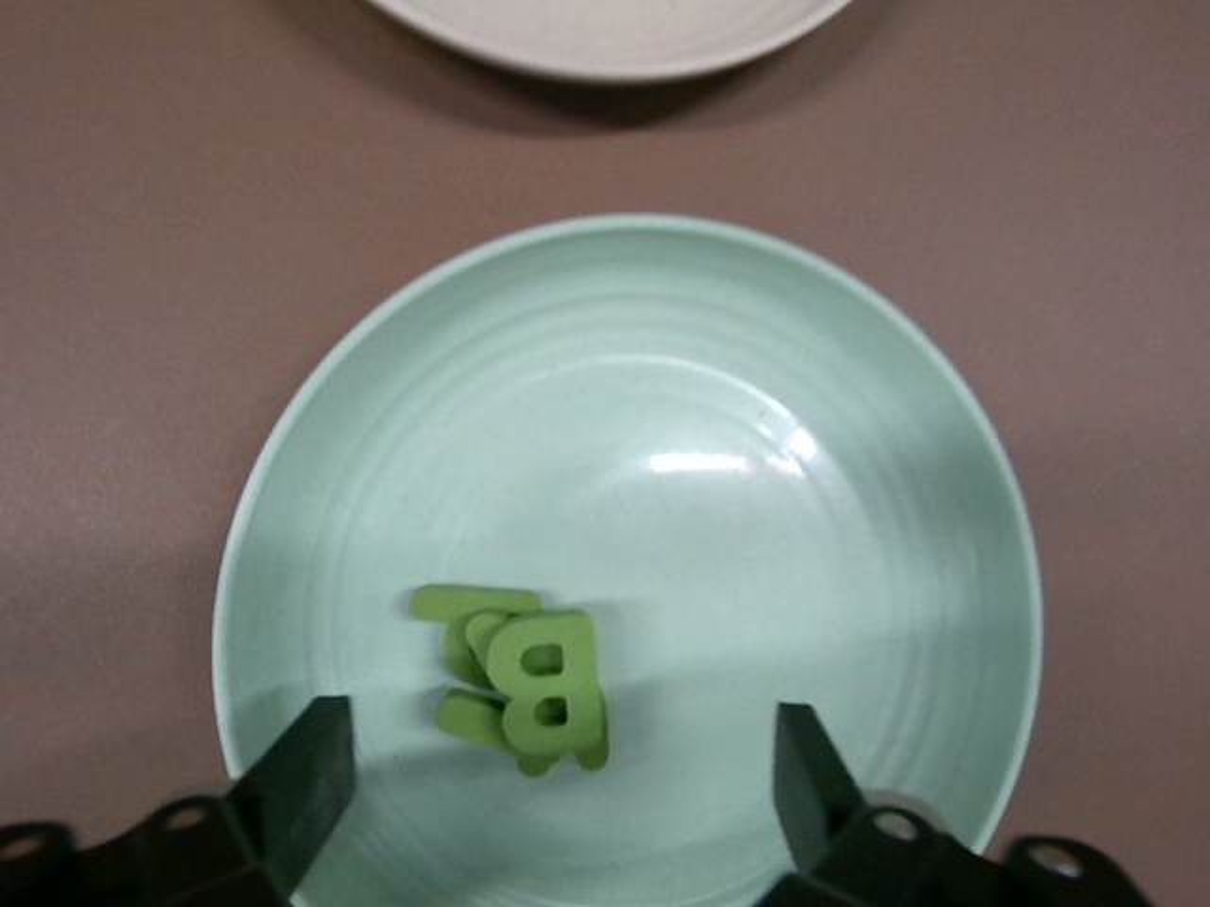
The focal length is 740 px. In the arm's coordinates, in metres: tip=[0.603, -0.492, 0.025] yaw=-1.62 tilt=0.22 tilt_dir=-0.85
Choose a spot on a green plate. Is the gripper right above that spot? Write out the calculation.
Green plate: pixel (662, 424)
Going straight down, the gripper lands at: (564, 738)
Gap right in the image ~ 0.029 m
Gap up in the image ~ 0.074 m
Image right, in the arm's axes = (cos(yaw), sin(yaw)) = (cos(-1.62), sin(-1.62)) = (-0.049, -0.999)
Image up, in the arm's axes = (-sin(yaw), cos(yaw)) = (0.999, -0.049)
Move = gap right * image right + gap up * image up = 0.029 * (-0.049, -0.999) + 0.074 * (0.999, -0.049) = (0.073, -0.033) m
New position = tip + move = (0.603, -0.492) + (0.073, -0.033) = (0.676, -0.525) m
Length of the move = sqrt(0.073**2 + (-0.033)**2) = 0.080 m
Lined up (within 0.02 m)? 0.080 >= 0.02, so no
